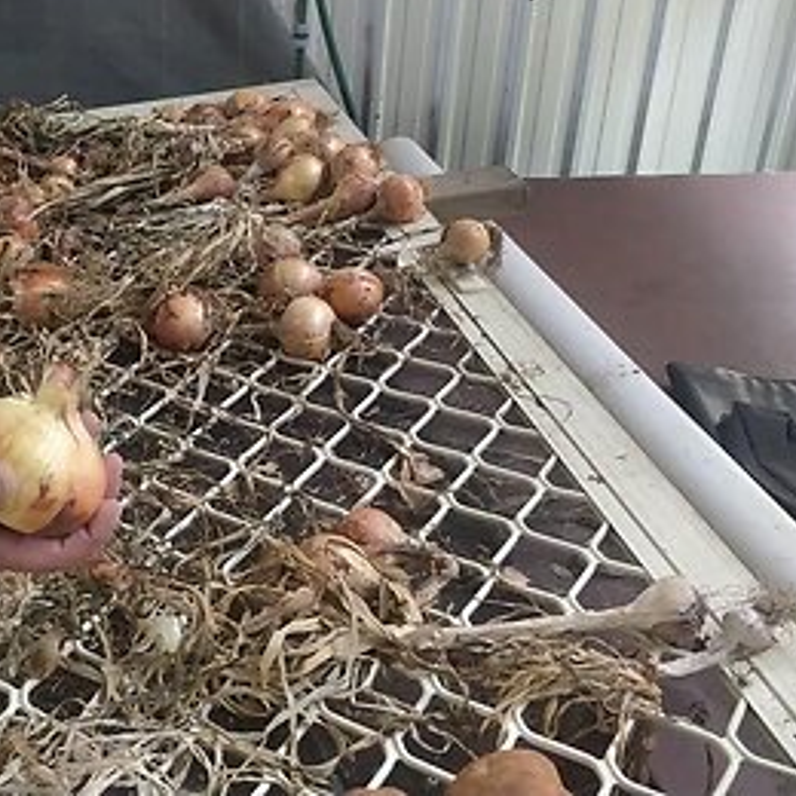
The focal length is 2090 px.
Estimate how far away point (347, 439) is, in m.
1.585
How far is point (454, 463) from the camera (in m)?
1.534
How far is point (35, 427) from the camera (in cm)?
128.0
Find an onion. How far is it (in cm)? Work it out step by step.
Location: (38, 454)
Endpoints: (7, 399), (75, 528)
Size in the image = √((75 − 7)² + (528 − 399)²) = 146 px
Real size ≈ 8.8 cm
Depth = focal length × real size ÷ size in the image = 2090 × 8.8 ÷ 146 = 126.0 cm
